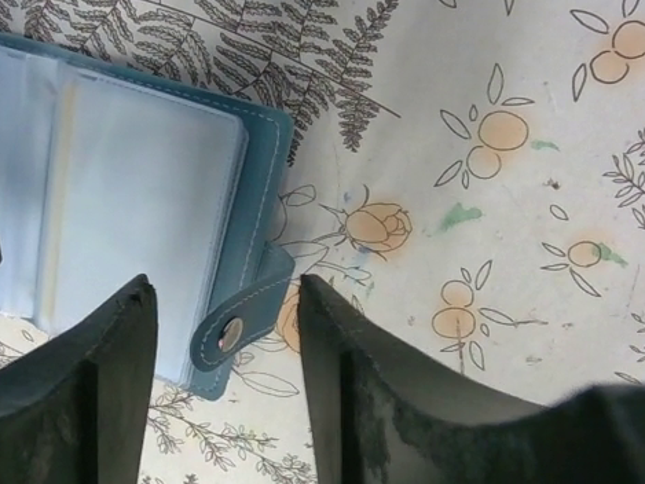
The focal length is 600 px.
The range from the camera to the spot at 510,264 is 7.3 in.
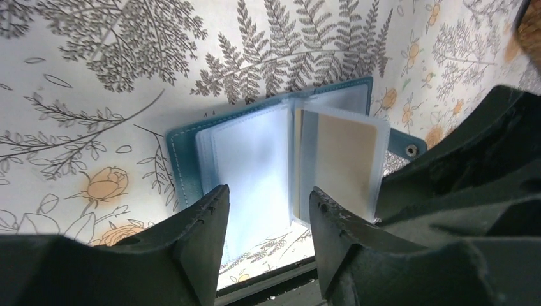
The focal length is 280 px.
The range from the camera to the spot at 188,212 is 4.0 in.
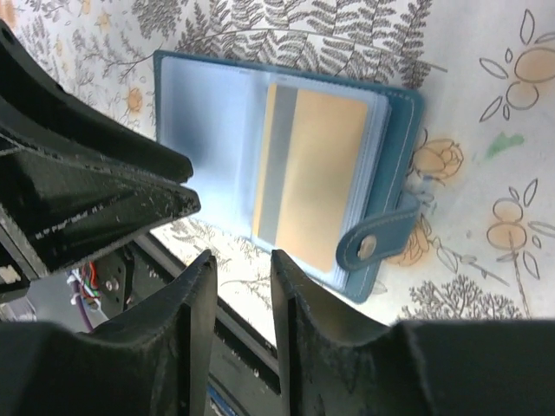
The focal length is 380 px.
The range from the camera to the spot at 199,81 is 8.1 in.
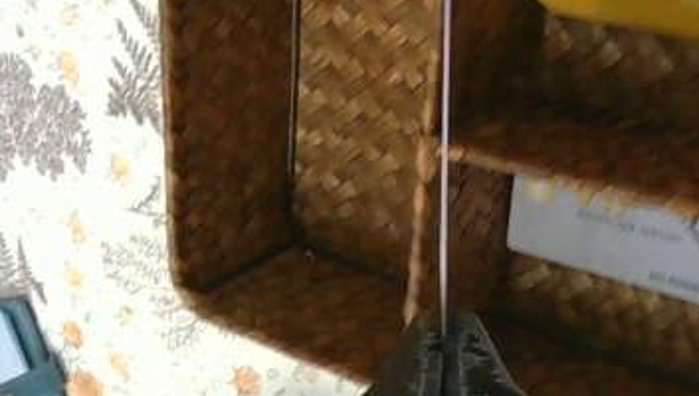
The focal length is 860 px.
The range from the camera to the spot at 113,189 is 18.9 in.
